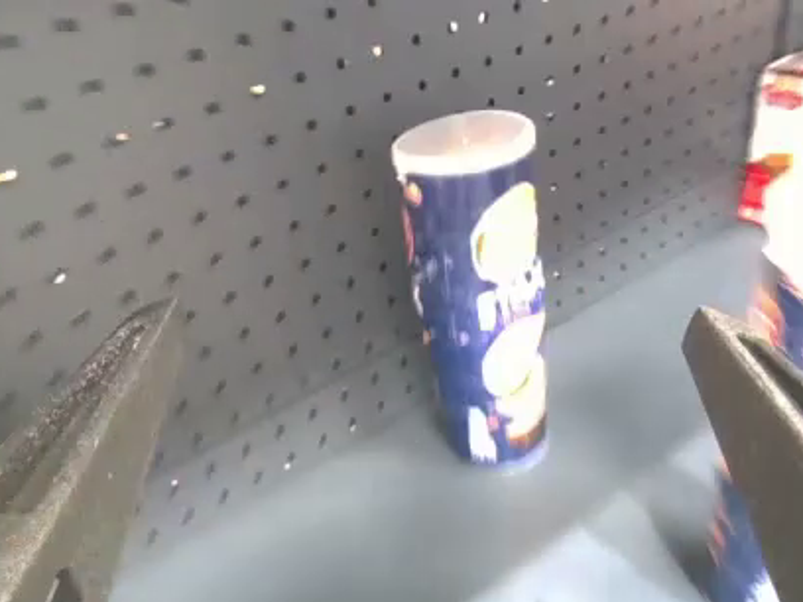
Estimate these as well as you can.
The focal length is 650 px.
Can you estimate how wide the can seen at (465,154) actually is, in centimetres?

7 centimetres

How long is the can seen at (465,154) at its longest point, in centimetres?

21 centimetres

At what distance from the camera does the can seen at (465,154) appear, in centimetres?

30 centimetres

